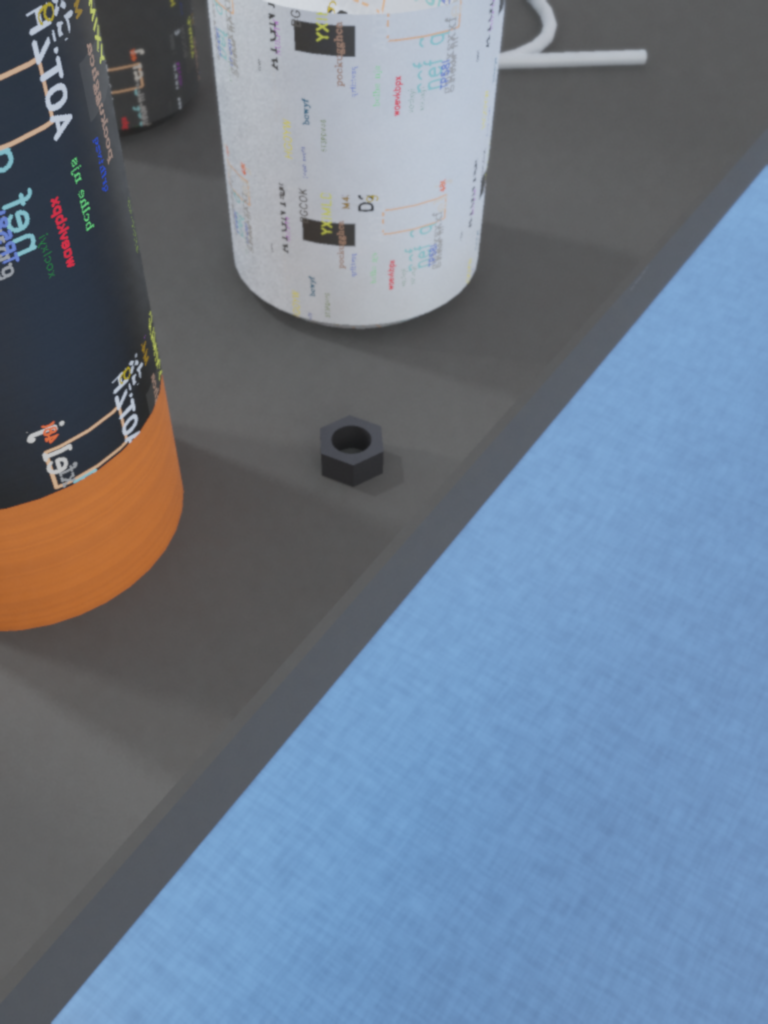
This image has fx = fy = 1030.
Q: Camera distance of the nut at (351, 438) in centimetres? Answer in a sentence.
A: The nut at (351, 438) sits 27.2 centimeters from the camera.
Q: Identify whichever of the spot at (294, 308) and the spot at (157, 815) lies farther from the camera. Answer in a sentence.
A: Between the spot at (294, 308) and the spot at (157, 815), the object deeper in the scene is the spot at (294, 308).
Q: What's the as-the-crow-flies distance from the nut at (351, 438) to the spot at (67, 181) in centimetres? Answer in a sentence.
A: In the real scene, the nut at (351, 438) and the spot at (67, 181) are separated by 11.6 centimeters, point to point.
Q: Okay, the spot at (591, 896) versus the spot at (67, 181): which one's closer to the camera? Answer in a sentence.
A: Comparing the spot at (591, 896) with the spot at (67, 181), the nearer to the camera is the spot at (67, 181).
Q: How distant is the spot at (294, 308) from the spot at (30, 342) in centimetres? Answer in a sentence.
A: A straight line from the spot at (30, 342) to the spot at (294, 308) would be 12.8 centimeters long.
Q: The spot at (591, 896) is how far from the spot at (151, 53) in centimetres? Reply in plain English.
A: Straight-line distance, the spot at (151, 53) to the spot at (591, 896): 75.3 centimeters.
